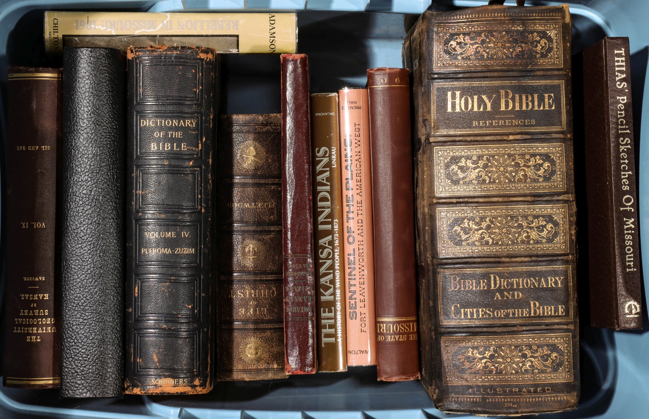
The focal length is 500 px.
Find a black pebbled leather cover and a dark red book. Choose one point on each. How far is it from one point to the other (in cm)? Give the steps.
Black pebbled leather cover: at (91, 222), depth: about 39.9 cm
Dark red book: at (296, 220), depth: about 40.8 cm
Offset in the image plane: about 16.5 cm
Depth offset = 40.8 - 39.9 = 0.9 cm
Total distance = sqrt(offset in the image plane^2 + depth offset^2) = sqrt(16.5^2 + 0.9^2) = 16.5 cm
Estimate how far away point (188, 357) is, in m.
0.402
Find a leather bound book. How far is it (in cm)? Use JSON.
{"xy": [496, 209], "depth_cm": 40.3}
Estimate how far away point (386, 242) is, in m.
0.424
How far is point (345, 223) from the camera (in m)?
0.433
